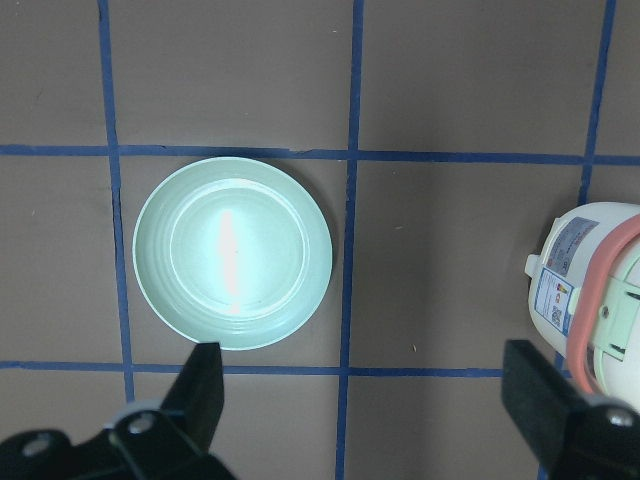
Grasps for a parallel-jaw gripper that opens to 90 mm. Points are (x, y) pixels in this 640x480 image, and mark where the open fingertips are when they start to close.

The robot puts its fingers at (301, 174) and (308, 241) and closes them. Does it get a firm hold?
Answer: No

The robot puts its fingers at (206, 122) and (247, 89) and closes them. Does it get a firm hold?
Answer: No

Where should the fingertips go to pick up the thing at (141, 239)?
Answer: [[156, 175], [193, 211]]

